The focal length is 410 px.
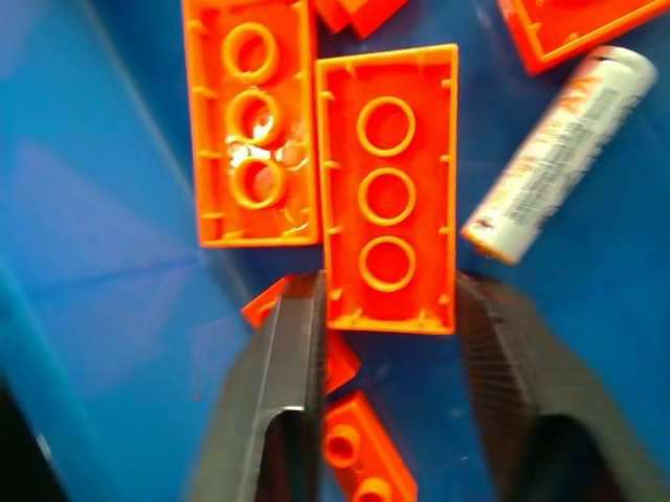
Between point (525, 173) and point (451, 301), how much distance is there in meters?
0.034

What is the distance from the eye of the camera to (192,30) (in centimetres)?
9.5

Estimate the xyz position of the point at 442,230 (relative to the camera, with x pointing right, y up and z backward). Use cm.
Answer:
(2.5, 0.4, -9.0)

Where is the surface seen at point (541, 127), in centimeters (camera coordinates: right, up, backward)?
(4.8, 2.8, -9.2)

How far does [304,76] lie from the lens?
0.095 m

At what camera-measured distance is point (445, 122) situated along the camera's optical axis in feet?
0.273

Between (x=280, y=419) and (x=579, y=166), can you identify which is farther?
(x=579, y=166)

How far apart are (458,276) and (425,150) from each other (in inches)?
1.09

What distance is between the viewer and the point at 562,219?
98 mm

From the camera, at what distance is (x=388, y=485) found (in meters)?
0.109

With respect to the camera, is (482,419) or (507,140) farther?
(507,140)

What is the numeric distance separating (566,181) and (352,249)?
5.0 centimetres

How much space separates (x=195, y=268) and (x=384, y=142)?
0.208 feet

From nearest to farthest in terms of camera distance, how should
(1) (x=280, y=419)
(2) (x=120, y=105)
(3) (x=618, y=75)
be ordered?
(1) (x=280, y=419), (3) (x=618, y=75), (2) (x=120, y=105)

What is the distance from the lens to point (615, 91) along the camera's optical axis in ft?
0.278

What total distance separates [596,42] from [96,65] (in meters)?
0.126

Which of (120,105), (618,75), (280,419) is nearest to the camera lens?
(280,419)

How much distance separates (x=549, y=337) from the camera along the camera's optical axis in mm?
67

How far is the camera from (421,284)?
93 millimetres

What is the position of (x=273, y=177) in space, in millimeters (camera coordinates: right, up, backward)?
(-13, 18, -100)

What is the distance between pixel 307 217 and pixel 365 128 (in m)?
0.025

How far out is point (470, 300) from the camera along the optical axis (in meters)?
0.077
